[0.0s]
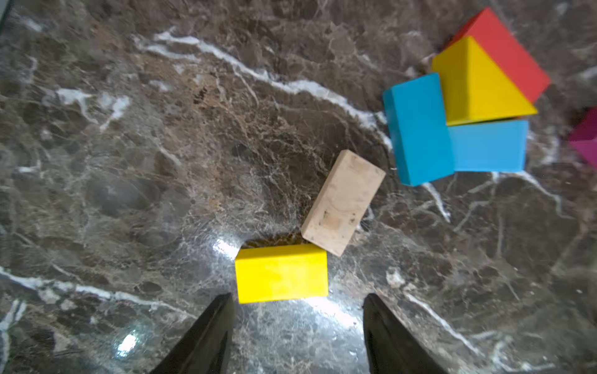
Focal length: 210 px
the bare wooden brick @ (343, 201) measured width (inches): 1.2
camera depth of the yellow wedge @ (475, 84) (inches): 4.4
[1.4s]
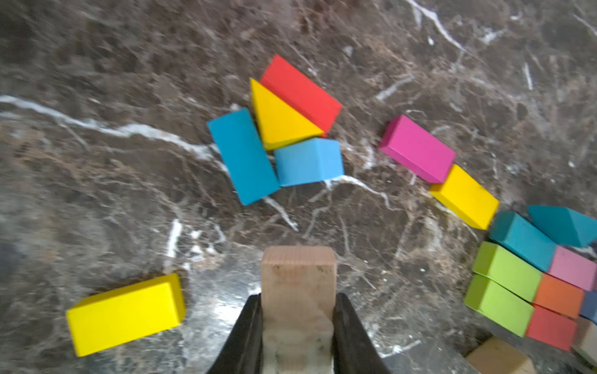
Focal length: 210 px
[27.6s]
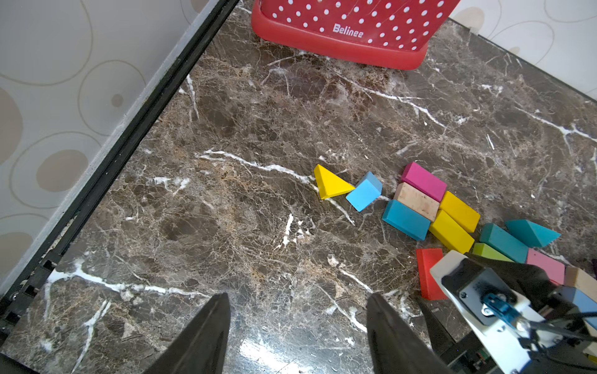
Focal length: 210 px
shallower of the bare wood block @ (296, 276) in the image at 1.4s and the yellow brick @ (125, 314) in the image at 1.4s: bare wood block
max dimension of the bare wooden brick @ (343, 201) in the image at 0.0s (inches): 2.3
